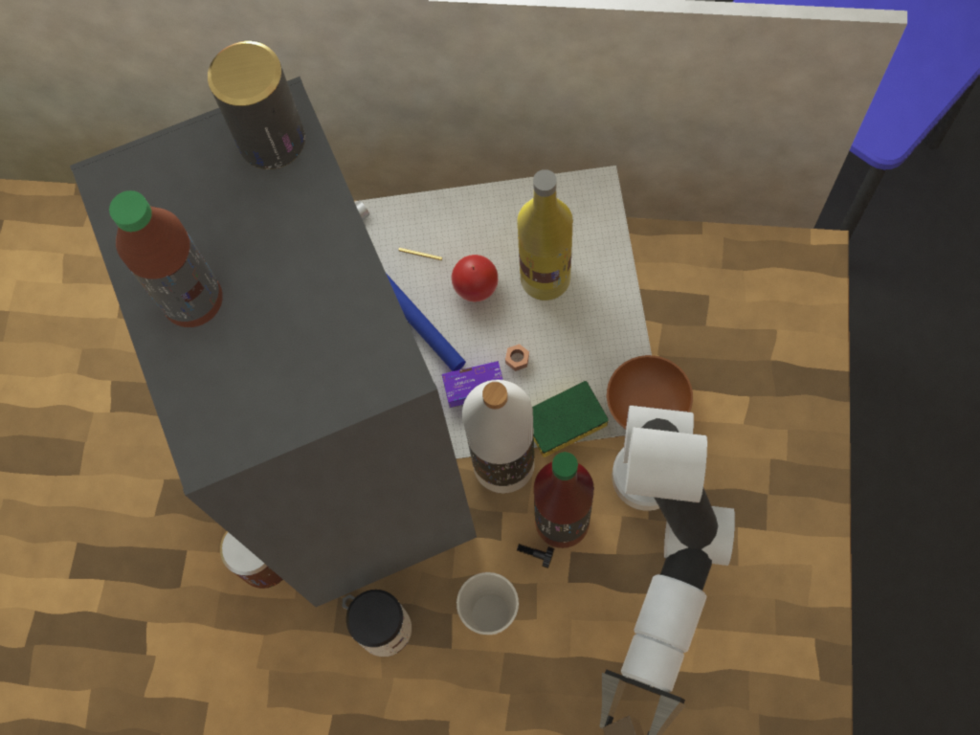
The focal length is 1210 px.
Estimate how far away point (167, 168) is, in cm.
118.2
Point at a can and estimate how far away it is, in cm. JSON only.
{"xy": [256, 104], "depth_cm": 106.8}
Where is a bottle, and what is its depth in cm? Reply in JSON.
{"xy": [165, 260], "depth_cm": 100.2}
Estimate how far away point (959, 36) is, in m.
2.246
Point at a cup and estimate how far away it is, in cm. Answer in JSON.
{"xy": [487, 603], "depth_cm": 165.9}
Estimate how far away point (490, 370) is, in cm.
174.9
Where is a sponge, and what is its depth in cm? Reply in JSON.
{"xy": [567, 418], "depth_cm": 171.7}
